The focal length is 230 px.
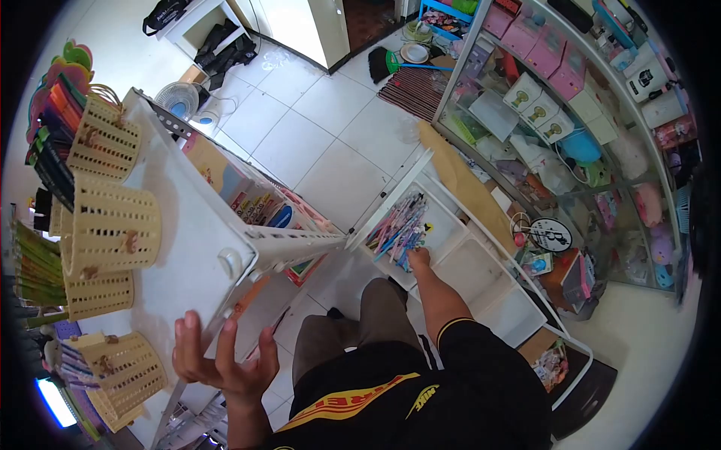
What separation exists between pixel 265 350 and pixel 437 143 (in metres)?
1.21

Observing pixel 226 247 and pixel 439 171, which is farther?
pixel 439 171

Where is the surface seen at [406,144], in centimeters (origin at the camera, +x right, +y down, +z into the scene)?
(29.2, -42.9, 124.3)

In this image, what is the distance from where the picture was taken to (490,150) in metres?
1.00

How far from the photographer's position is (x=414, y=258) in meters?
0.68

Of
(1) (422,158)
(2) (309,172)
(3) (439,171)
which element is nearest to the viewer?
(1) (422,158)

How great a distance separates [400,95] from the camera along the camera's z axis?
4.081ft

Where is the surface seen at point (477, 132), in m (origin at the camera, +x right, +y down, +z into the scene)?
(0.604, -0.433, 0.969)

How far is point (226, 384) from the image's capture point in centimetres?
15.7

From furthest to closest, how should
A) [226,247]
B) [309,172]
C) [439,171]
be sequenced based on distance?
[309,172]
[439,171]
[226,247]

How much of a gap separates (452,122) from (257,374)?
123.7cm

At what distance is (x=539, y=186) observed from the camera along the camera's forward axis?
2.901 feet

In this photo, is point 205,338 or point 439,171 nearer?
point 205,338

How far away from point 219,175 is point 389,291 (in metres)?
0.58

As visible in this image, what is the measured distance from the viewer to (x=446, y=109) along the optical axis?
1.03 metres

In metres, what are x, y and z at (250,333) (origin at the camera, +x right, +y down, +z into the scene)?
(-0.311, 0.337, 0.577)

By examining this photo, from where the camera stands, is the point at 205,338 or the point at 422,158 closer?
the point at 205,338

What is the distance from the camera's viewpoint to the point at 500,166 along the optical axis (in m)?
1.02

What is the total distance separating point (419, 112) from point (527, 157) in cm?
69.2

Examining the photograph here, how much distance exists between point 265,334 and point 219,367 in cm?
6.4

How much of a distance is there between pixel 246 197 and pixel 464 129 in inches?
41.09

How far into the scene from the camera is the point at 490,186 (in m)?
1.17

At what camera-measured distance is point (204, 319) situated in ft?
0.50
